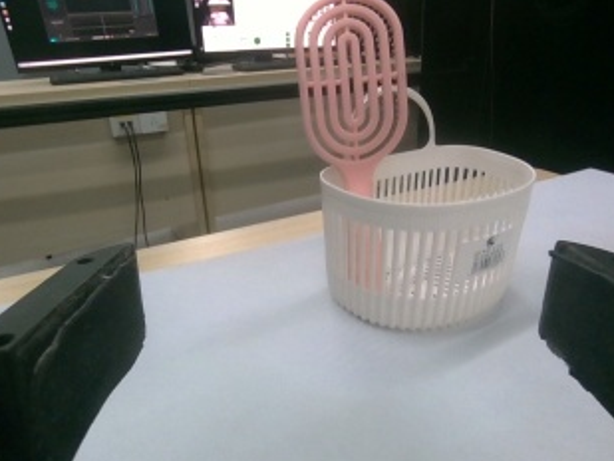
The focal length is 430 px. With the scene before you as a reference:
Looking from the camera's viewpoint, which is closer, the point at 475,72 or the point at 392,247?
the point at 392,247

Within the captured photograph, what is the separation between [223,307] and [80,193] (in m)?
1.202

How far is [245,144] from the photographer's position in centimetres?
156.3

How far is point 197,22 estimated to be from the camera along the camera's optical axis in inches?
64.18

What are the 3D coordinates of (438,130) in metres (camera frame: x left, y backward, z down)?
(-0.438, -1.456, -0.337)

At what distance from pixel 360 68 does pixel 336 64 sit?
2.0 cm

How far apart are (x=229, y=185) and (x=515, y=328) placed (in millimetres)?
1376

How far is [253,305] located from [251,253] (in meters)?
0.087

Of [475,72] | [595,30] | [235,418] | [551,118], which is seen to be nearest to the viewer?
[235,418]

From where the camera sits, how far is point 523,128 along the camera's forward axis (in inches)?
53.40

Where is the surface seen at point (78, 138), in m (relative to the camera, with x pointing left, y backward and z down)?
(0.691, -1.284, -0.279)

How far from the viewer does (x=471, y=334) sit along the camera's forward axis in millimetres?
308

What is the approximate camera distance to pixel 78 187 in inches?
52.41

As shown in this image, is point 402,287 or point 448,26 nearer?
point 402,287

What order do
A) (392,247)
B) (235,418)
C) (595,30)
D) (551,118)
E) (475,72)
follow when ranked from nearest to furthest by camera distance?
1. (235,418)
2. (392,247)
3. (595,30)
4. (551,118)
5. (475,72)

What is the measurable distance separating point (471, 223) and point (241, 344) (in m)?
0.175

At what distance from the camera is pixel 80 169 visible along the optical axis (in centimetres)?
131.7

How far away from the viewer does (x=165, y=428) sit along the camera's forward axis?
24.0 cm

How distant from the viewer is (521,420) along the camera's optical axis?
9.49 inches

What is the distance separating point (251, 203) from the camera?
1.659 metres

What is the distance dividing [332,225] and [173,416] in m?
0.160

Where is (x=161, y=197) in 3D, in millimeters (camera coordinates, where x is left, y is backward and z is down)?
(496, -1461, -112)

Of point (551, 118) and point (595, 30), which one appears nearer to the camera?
point (595, 30)
